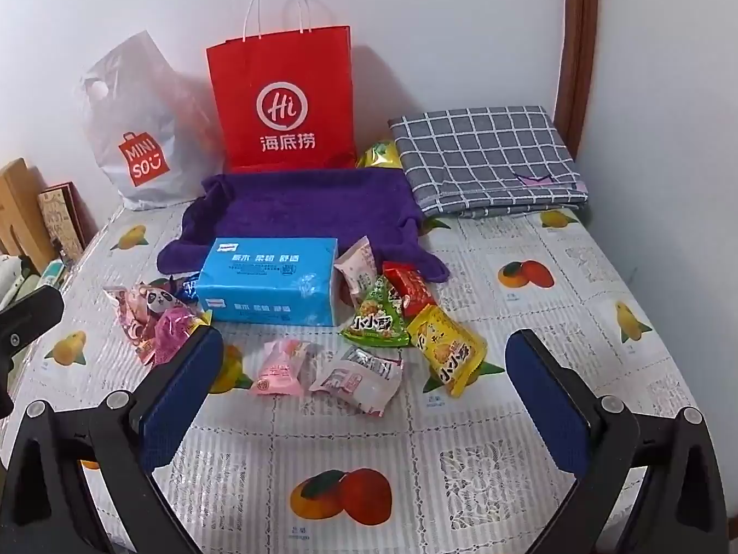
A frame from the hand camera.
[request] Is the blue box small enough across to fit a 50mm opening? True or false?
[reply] False.
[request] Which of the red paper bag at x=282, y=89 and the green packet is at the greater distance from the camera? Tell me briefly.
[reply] The red paper bag is the more distant one.
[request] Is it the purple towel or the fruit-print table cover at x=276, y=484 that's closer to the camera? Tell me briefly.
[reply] I'd say the fruit-print table cover.
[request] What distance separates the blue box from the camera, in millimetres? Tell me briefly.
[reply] It's about 336mm away.
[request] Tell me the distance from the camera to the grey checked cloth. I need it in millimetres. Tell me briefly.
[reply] Maybe 563mm.
